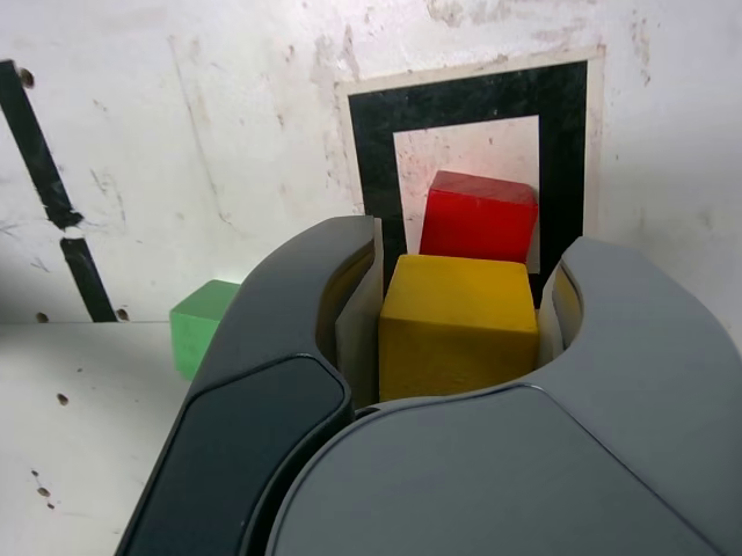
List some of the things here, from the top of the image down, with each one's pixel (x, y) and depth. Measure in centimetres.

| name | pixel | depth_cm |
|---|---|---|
| red cube | [466, 216] | 16.6 |
| green cube | [194, 321] | 21.8 |

